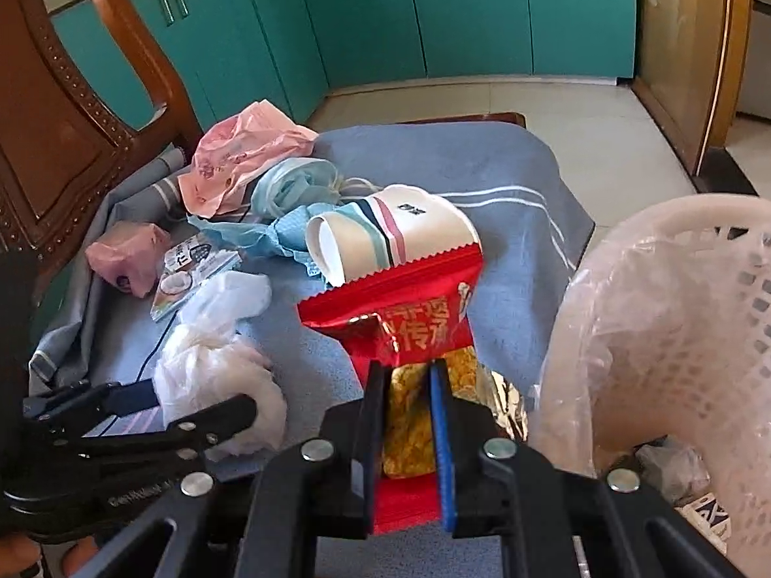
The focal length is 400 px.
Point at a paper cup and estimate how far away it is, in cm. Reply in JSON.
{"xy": [395, 225], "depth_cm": 23.4}
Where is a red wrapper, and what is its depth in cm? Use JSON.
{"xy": [406, 313], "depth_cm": 12.0}
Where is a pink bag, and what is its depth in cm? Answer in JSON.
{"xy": [243, 145], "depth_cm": 36.3}
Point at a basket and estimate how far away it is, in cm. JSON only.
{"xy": [722, 322], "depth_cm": 23.3}
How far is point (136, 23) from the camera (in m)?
0.327
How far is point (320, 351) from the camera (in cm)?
23.1
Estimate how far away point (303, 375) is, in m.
0.221
